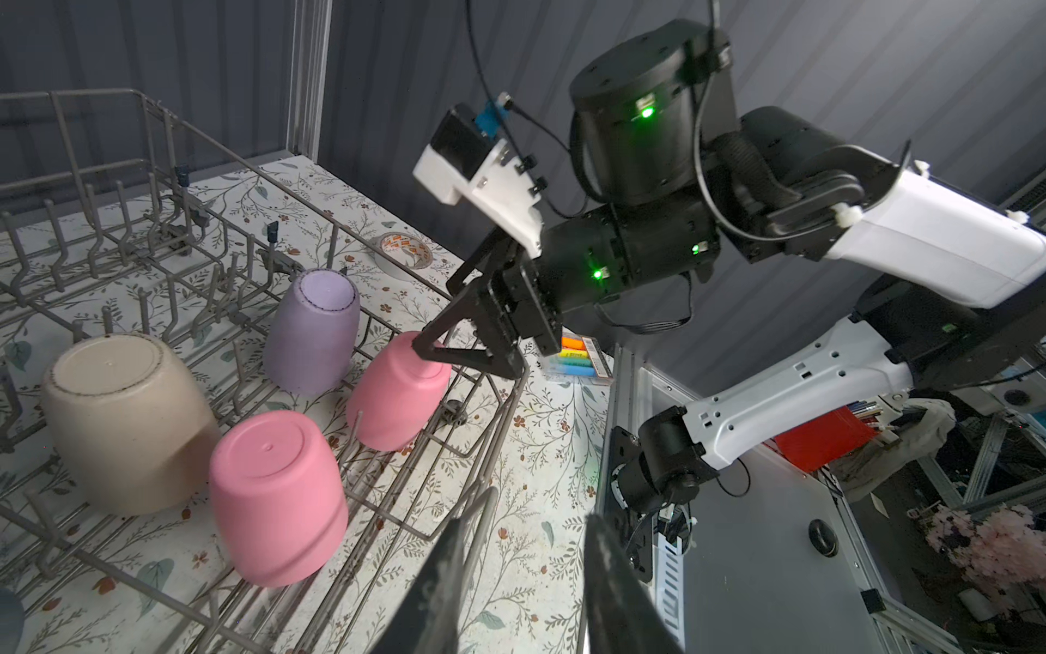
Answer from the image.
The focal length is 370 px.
* **object length the pink cup at (278, 494) (cm):** 11.6
* **the lavender cup at (306, 357) actual length (cm):** 11.6
* **closer: the lavender cup at (306, 357) or the beige cup at (128, 414):** beige cup
* **distance from the pink cup at (278, 494) to the beige cup at (128, 414) (cm):** 9.4
* **the grey dish rack at (92, 255) to the lavender cup at (306, 357) straight line (cm):** 28.6
